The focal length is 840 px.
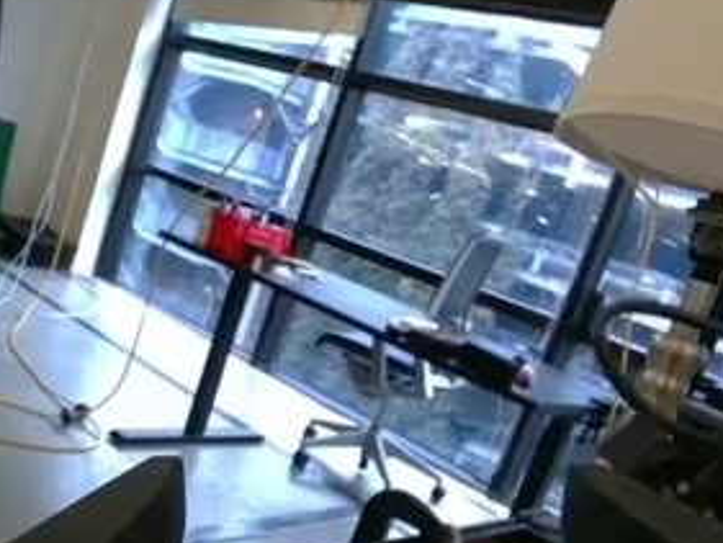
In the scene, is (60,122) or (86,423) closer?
(86,423)

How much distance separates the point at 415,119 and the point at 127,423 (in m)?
2.092

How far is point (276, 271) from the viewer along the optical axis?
2796mm

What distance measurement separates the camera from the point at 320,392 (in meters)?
4.190

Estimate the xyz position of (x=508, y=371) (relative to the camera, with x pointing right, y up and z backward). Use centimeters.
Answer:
(37.3, -26.2, -216.9)

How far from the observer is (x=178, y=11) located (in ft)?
16.911

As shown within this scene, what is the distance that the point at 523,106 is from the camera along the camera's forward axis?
12.932 ft

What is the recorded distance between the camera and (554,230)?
12.348ft

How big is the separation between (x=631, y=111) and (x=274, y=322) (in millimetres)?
3963

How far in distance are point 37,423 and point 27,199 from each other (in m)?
2.683

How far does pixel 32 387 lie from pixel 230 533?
1125 mm

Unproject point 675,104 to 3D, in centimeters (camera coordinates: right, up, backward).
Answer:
(17.6, 9.3, -49.5)

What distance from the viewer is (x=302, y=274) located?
9.592ft

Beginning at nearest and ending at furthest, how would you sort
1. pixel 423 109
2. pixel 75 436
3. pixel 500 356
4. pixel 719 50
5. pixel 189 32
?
1. pixel 719 50
2. pixel 500 356
3. pixel 75 436
4. pixel 423 109
5. pixel 189 32

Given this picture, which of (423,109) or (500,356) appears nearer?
(500,356)

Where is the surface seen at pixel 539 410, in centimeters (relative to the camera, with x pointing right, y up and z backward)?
(43.3, -34.5, -206.9)

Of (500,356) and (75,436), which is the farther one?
(75,436)

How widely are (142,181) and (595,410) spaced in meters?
3.605

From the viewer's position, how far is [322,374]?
420.6cm

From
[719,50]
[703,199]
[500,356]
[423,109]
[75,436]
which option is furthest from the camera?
[423,109]

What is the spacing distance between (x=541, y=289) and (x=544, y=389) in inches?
61.43

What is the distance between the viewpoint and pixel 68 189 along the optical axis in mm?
5168

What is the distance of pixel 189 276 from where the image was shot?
4674 mm
